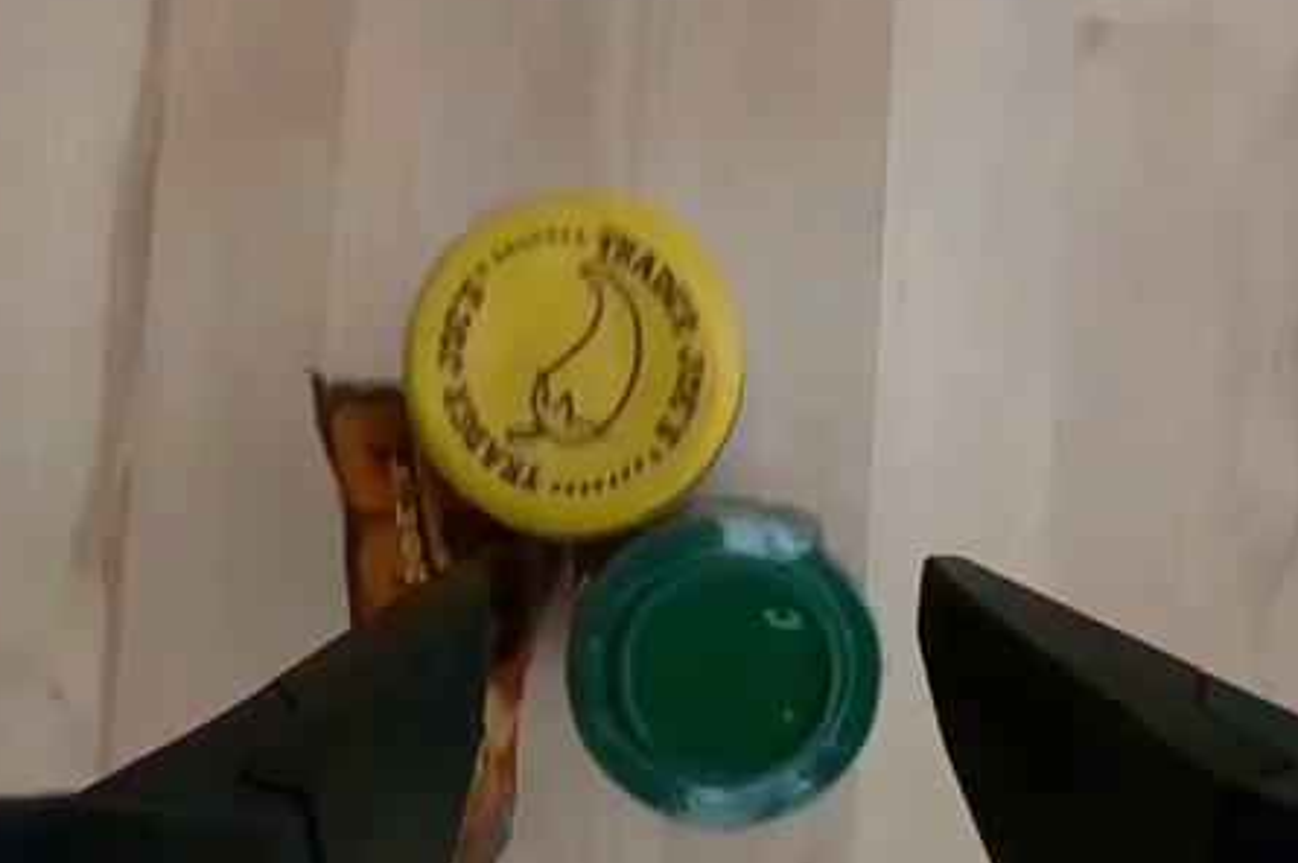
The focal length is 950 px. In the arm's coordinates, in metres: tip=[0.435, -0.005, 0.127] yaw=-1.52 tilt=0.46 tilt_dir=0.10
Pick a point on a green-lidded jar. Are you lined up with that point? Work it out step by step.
Green-lidded jar: at (721, 663)
Where the gripper would land: (692, 584)
Error right in the picture ≈ 0.003 m
Error up in the picture ≈ -0.011 m
Picture right, in the arm's axes = (cos(yaw), sin(yaw)) = (cos(-1.52), sin(-1.52)) = (0.051, -0.999)
Picture up, in the arm's axes = (-sin(yaw), cos(yaw)) = (0.999, 0.051)
Move = error right · picture right + error up · picture up = 0.003 · (0.051, -0.999) + (-0.011) · (0.999, 0.051) = (-0.011, -0.004) m
Goal = tip + move = (0.435, -0.005) + (-0.011, -0.004) = (0.424, -0.009) m
Length of the move = √((-0.011)² + (-0.004)²) = 0.012 m
Lined up (within 0.02 m)? 0.012 < 0.02, so yes
